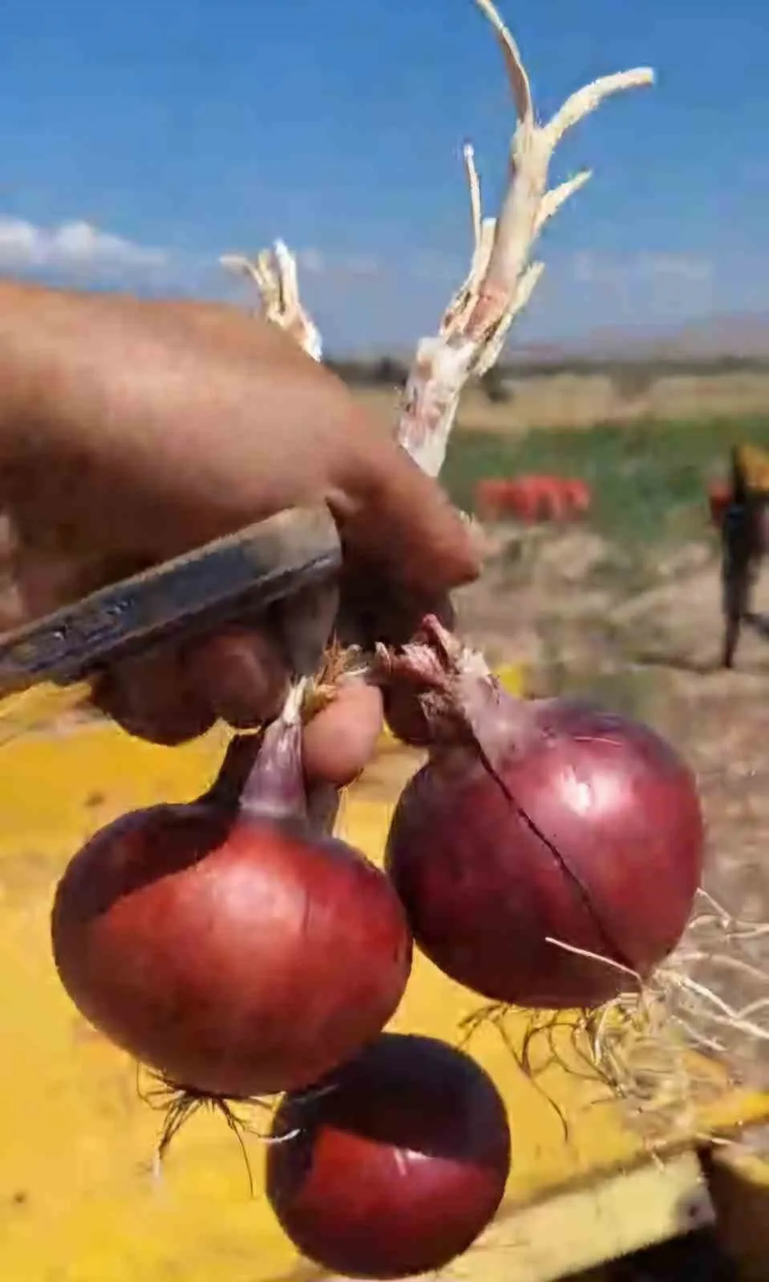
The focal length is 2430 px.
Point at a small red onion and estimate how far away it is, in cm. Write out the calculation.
Location: (538, 836)
Opposite edges: (414, 644), (630, 986)
Size in pixels = sqrt((630 - 414)^2 + (986 - 644)^2) = 404 px
Physical size: about 10.3 cm
Distance = focal length * physical size / size in pixels = 2430 * 10.3 / 404 = 62.0 cm
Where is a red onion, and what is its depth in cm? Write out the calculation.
Location: (232, 933)
Opposite edges: (59, 886), (406, 978)
Size in pixels = sqrt((406 - 59)^2 + (978 - 886)^2) = 359 px
Physical size: about 8.8 cm
Distance = focal length * physical size / size in pixels = 2430 * 8.8 / 359 = 59.6 cm
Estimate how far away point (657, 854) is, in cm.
61.4
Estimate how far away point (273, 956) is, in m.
0.586
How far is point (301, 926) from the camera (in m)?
0.589
